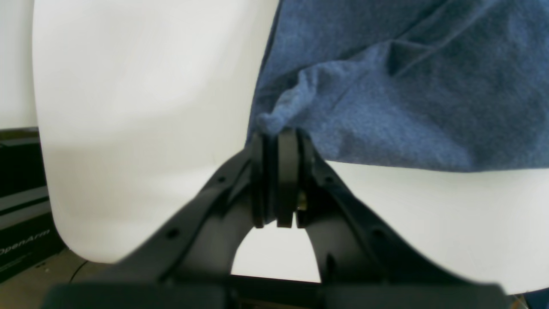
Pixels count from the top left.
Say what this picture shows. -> A dark gripper is reaching over a blue piece of fabric lying on a white surface.
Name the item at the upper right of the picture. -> It is a blue piece of fabric.
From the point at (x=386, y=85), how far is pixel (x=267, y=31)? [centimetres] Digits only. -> 10.0
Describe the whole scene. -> A black gripper extends from the bottom of the view towards the edge of a crumpled blue fabric. The fabric lies on a white surface with rounded corners. Around that surface the background is dark, with a black object and a thin cable at the left.
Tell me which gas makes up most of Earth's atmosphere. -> Nitrogen makes up most of Earth's atmosphere.
